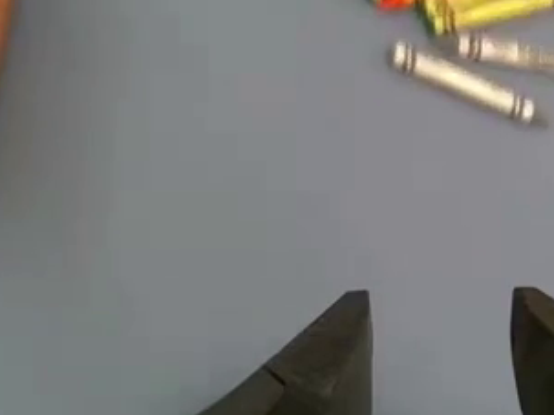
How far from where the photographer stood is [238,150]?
29.3cm

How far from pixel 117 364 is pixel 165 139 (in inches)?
4.22

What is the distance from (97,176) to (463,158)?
176 millimetres

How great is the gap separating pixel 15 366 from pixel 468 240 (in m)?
0.222

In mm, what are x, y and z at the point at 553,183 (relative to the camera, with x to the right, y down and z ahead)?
(145, -13, 295)

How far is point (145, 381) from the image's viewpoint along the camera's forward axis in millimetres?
293

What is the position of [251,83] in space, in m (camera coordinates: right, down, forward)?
(-0.011, -0.059, 0.293)

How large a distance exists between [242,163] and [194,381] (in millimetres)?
106

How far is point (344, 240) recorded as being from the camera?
0.294 meters

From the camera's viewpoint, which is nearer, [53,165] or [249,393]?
[249,393]

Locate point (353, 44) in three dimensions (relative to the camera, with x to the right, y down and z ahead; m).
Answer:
(0.038, -0.080, 0.293)

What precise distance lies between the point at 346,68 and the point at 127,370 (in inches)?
6.99

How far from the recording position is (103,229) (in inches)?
11.51

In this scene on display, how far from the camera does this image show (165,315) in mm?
293

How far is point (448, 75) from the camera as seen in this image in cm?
28.7

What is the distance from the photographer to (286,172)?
293 millimetres

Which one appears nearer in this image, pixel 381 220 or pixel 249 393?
pixel 249 393

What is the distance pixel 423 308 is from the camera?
0.967ft

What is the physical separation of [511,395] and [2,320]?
24.9 cm

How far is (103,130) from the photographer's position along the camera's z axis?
0.292m
